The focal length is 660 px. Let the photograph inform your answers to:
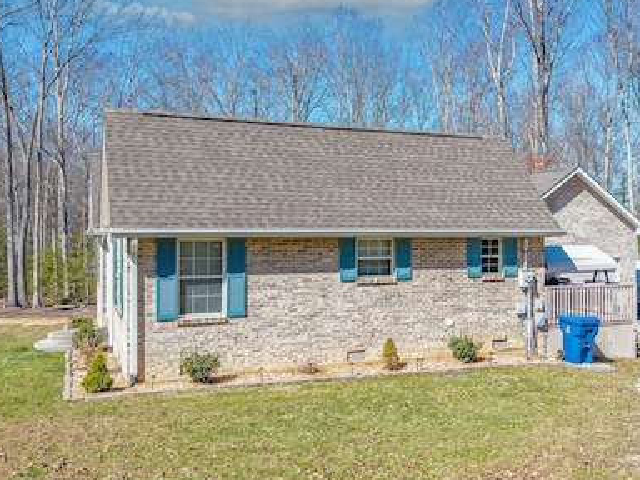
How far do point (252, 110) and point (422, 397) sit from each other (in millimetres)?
34477

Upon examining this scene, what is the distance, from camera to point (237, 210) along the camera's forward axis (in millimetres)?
14191

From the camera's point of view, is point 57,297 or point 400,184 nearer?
point 400,184

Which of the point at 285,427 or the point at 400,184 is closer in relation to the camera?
the point at 285,427

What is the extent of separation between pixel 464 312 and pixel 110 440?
28.6 feet

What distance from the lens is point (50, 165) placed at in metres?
42.2

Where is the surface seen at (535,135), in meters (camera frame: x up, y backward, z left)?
(5.73, -34.97, -11.86)

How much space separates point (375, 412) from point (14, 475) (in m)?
5.27

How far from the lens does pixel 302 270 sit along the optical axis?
572 inches

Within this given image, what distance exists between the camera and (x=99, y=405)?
473 inches

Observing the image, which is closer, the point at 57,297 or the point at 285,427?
the point at 285,427

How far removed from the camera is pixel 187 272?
45.5 feet

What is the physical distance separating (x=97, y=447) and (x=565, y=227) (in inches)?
728

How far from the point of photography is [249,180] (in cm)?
1515

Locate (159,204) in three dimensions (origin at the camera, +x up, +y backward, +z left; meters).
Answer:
(0.73, -13.75, 3.18)

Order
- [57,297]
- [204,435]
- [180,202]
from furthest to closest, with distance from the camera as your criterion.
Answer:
[57,297] > [180,202] > [204,435]

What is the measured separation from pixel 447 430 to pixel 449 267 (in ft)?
20.0

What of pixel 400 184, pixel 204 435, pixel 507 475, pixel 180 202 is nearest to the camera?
pixel 507 475

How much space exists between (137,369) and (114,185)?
12.0 ft

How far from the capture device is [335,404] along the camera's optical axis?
1175cm

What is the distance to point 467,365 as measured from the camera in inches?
575

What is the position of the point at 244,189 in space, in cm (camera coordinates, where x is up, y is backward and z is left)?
(113, -1486, 163)

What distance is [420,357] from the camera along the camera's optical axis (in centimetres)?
1532
